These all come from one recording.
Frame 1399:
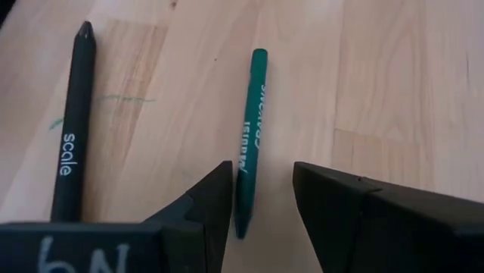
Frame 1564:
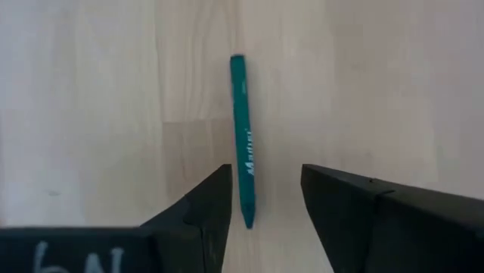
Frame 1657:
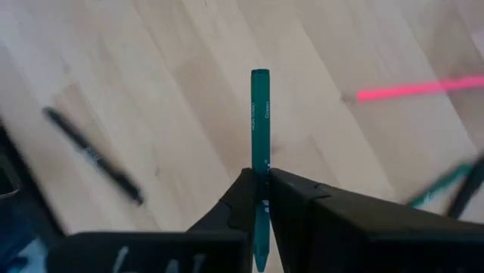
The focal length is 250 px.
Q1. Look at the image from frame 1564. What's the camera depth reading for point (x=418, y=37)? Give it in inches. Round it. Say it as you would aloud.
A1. Five inches.

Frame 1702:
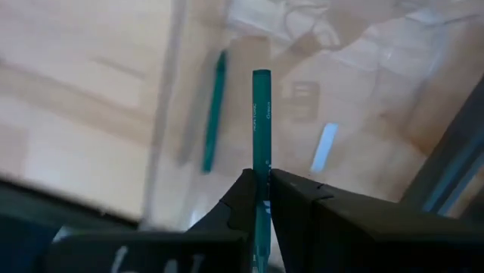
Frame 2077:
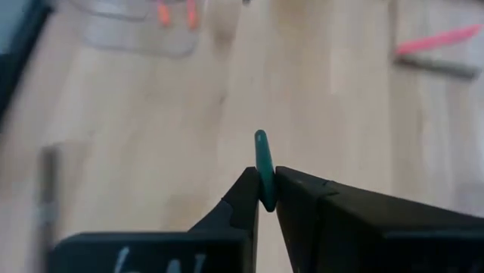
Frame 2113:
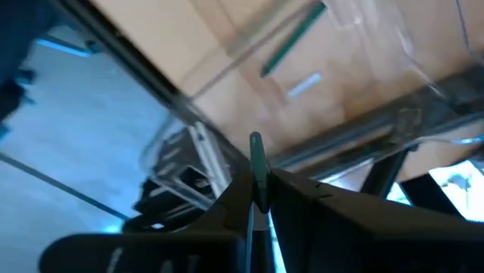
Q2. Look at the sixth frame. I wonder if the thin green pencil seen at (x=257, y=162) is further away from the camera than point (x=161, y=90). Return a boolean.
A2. False

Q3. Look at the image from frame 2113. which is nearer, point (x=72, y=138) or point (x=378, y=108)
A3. Point (x=378, y=108).

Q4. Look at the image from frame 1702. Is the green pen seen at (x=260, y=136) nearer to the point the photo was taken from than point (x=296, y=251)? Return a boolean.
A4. False

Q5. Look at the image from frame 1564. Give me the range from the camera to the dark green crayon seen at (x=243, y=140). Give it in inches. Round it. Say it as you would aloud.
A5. Five inches.

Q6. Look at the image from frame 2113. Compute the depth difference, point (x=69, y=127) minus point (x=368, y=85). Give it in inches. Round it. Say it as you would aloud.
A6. Forty inches.

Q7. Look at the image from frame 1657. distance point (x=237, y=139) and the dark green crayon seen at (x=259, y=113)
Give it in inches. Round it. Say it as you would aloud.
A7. Six inches.

